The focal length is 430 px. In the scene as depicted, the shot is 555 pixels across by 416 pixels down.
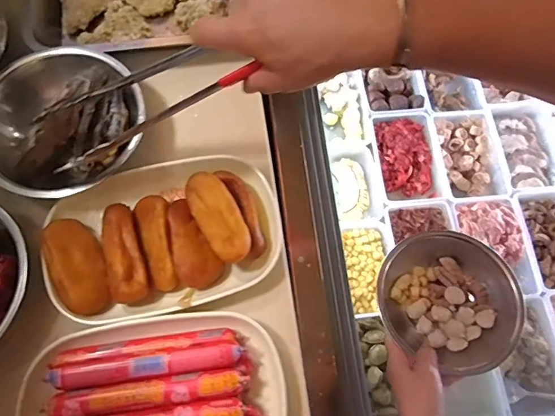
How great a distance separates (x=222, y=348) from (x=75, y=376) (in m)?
0.12

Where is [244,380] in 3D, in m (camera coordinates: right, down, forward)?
(-0.027, 0.142, 0.354)

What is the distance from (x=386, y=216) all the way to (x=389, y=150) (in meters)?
0.13

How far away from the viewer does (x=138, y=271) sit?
1.252 ft

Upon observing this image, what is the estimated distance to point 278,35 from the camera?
0.26 metres

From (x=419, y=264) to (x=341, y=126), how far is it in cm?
39.2

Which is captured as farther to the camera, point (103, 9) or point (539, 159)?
point (539, 159)

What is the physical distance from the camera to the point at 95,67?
452 millimetres

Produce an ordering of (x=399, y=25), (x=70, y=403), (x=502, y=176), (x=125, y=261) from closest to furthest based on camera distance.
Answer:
(x=399, y=25)
(x=70, y=403)
(x=125, y=261)
(x=502, y=176)

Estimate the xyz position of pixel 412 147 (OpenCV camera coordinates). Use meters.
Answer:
(0.252, -0.113, 0.803)

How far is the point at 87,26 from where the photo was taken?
487 mm

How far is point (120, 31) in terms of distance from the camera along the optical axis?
0.48m

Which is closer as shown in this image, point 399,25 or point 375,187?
point 399,25

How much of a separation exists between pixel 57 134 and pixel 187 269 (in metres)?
0.19

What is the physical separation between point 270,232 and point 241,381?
5.37 inches

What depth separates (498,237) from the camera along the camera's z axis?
28.52 inches

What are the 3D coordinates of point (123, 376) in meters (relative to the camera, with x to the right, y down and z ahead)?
(-0.124, 0.135, 0.343)

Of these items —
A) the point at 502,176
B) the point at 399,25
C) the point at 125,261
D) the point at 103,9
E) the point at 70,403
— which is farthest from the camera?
the point at 502,176

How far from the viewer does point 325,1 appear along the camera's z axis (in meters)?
0.24

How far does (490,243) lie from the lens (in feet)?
2.38

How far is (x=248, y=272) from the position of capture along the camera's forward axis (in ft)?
1.34

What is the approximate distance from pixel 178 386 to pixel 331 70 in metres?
0.27

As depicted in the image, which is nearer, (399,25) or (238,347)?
(399,25)
